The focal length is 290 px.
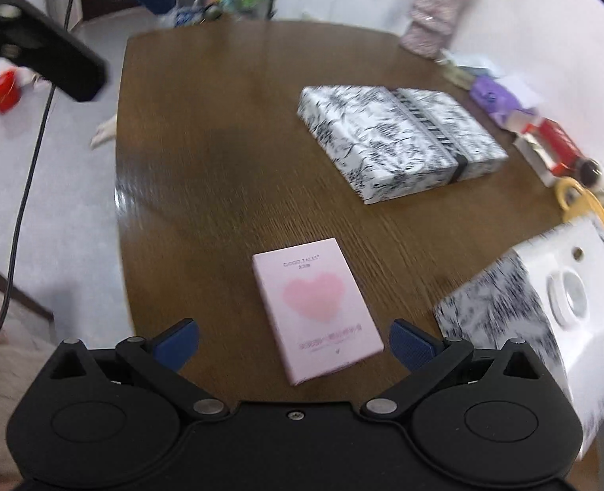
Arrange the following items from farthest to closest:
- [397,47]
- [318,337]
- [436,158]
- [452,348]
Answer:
[397,47] > [436,158] > [318,337] > [452,348]

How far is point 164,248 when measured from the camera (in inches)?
8.91

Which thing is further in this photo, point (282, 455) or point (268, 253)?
point (268, 253)

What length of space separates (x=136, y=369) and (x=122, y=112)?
0.410m

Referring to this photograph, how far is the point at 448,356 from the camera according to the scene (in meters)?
0.074

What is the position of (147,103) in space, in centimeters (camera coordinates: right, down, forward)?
(-22.3, -21.1, 35.3)

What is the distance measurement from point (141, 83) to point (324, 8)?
3.473ft

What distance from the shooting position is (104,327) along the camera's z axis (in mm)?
735

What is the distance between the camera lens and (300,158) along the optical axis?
0.330 metres

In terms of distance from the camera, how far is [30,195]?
925 mm

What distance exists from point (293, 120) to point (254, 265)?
9.69 inches

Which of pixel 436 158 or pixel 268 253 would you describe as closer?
pixel 268 253

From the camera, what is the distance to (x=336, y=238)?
0.269m

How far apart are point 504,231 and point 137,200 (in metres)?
0.462

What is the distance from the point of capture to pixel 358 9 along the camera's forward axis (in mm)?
849

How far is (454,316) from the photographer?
0.677 ft

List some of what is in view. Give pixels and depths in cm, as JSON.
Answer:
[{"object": "pink card box", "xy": [317, 307], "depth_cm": 20.7}, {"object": "desk", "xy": [218, 187], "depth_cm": 27.8}]

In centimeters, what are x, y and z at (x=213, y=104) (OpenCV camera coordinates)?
(-12.4, -20.3, 37.3)
